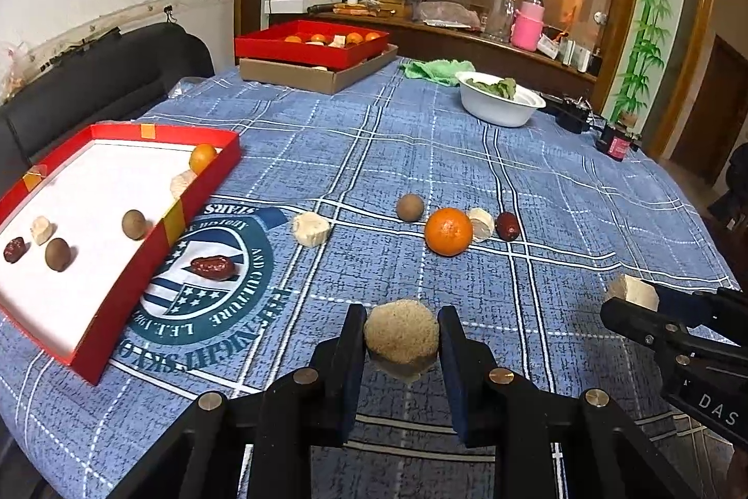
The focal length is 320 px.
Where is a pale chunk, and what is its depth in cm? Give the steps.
Pixel: (310, 229)
Endpoints: (292, 229), (330, 229)
Span in the image = 330 - 292 = 38 px
True span ≈ 2.7 cm
Distance from the camera = focal length × true span / span in the image = 320 × 2.7 / 38 = 22.7 cm
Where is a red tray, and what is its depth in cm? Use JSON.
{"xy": [134, 275], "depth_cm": 15.2}
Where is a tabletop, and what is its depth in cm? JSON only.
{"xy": [574, 187], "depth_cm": 34.5}
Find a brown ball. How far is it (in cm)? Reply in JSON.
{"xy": [409, 207], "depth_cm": 24.4}
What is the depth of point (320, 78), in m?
0.442
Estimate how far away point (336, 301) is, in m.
0.190
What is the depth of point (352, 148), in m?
0.333
